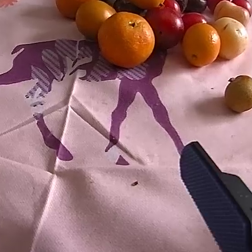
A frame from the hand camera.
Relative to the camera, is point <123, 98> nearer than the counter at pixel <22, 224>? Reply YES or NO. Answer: NO
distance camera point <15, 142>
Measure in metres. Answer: around 0.176 metres
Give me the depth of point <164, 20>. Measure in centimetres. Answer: around 23.8 centimetres
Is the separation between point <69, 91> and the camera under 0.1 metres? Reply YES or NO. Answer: NO
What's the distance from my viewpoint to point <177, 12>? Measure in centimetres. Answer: around 26.9 centimetres
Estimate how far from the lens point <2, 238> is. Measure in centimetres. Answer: around 13.2 centimetres
